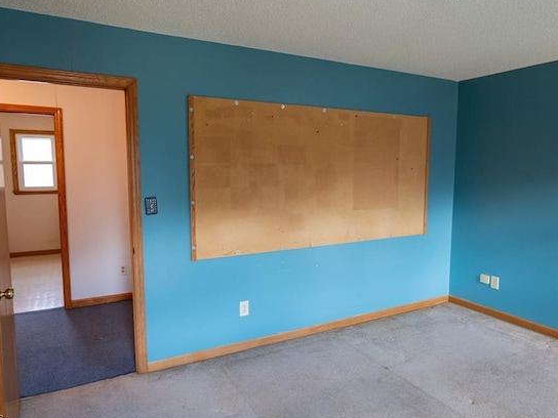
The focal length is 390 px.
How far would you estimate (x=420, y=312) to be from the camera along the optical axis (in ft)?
12.3

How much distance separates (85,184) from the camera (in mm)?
4025

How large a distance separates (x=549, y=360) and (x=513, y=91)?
2200 mm

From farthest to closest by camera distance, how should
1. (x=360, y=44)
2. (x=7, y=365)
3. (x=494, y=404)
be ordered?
1. (x=360, y=44)
2. (x=494, y=404)
3. (x=7, y=365)

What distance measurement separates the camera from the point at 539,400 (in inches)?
91.9

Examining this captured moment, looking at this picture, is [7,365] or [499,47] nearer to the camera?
[7,365]

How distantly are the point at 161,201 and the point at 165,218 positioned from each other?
12 cm

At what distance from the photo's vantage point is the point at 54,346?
3102 millimetres

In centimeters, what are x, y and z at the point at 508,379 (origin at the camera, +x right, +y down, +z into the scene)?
(152, 113, 256)

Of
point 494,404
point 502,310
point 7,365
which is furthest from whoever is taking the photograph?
point 502,310

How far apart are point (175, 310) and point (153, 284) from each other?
10.2 inches

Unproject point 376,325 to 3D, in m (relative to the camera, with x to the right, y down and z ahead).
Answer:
(0.87, 1.04, 3.47)

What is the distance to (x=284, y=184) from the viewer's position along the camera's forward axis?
3.03 metres

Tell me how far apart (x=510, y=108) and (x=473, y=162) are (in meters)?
0.58

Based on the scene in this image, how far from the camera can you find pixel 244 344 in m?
3.00

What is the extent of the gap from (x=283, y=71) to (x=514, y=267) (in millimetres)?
2642

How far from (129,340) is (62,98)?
242cm

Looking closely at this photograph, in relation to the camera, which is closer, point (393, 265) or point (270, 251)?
point (270, 251)

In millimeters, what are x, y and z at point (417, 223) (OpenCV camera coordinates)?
(1353, 145, 3765)

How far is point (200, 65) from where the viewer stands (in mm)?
2652

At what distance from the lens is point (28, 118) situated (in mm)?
6206

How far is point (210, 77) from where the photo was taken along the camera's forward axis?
8.83 ft

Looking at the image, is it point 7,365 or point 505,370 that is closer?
point 7,365
